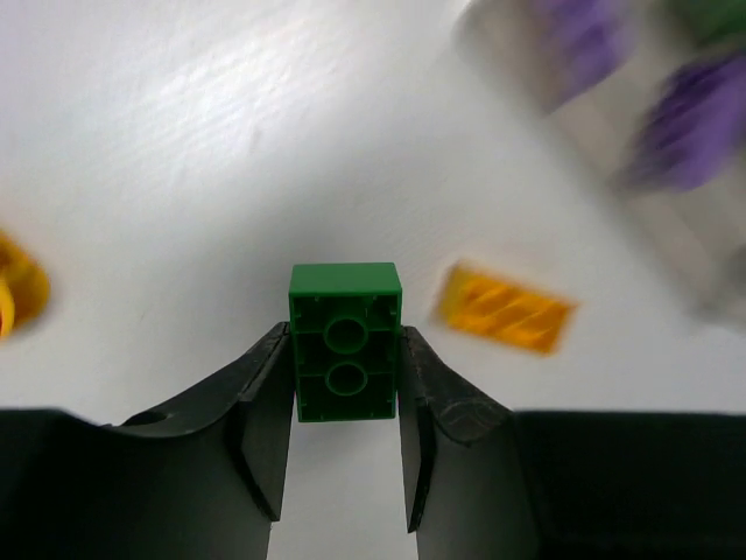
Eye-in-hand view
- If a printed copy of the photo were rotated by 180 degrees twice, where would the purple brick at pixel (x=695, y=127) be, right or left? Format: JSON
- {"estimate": "right"}
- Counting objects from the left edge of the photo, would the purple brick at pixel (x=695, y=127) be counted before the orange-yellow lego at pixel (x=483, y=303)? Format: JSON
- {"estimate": "no"}
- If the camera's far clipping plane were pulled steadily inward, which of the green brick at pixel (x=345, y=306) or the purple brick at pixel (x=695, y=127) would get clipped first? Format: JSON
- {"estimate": "the purple brick"}
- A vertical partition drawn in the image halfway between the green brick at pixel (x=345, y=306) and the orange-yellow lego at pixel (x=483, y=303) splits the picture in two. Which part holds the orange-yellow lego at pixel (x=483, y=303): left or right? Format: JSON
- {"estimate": "right"}
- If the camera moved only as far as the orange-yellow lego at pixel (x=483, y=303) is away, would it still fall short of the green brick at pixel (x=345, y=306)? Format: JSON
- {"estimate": "no"}
